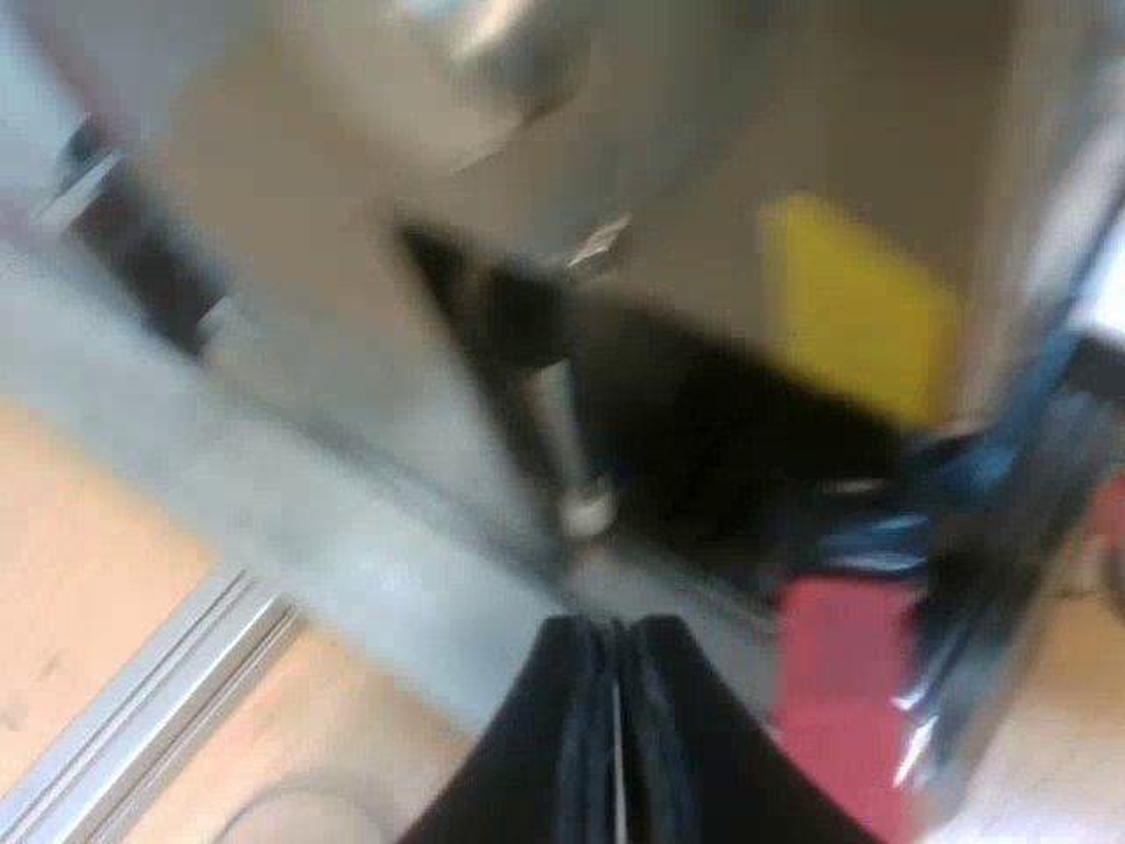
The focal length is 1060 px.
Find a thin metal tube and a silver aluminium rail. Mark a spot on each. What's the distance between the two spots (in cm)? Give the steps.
Thin metal tube: pixel (566, 440), depth ≈ 29.1 cm
Silver aluminium rail: pixel (150, 730), depth ≈ 36.9 cm
Gap across the image ≈ 17.5 cm
Depth gap = 36.9 - 29.1 = 7.8 cm
Total distance = √(gap across the image² + depth gap²) = √(17.5² + 7.8²) = 19.2 cm
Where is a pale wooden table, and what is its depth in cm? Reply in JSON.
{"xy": [106, 581], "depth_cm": 43.1}
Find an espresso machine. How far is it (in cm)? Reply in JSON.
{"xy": [352, 264], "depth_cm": 25.9}
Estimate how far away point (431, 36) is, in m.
0.150
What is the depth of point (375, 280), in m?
0.257
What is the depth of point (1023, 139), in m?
0.121
